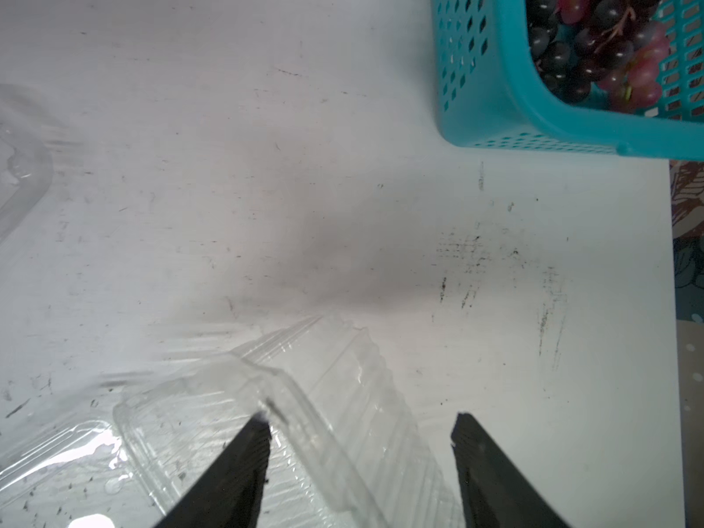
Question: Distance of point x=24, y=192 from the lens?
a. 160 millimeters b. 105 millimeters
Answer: a.

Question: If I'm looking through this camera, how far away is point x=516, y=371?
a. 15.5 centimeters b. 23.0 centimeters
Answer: b.

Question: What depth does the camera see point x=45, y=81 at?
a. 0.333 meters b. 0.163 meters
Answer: b.

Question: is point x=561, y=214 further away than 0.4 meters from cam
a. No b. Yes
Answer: a.

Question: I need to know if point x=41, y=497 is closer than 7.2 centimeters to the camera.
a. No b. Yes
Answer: a.

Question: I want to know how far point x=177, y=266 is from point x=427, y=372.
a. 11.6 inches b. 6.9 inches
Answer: b.

